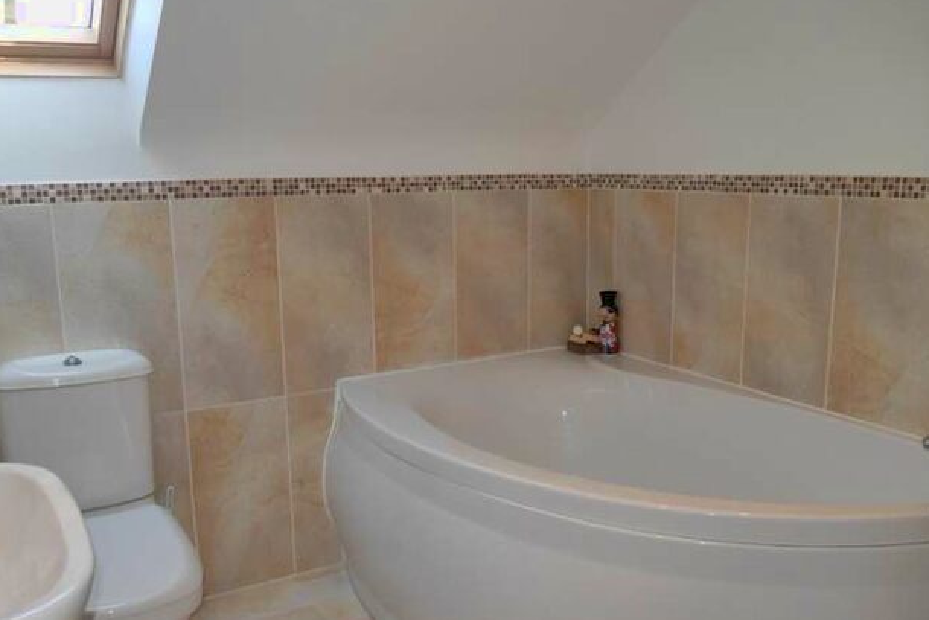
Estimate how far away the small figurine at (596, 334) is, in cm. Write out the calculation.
Endpoints: (605, 289), (605, 354)
Physical span ≈ 22.8 cm
Span in pixels = 354 − 289 = 65 px
Focal length ≈ 860 px
Distance from the camera = focal length × physical span ÷ span in pixels = 860 × 22.8 ÷ 65 = 301.7 cm
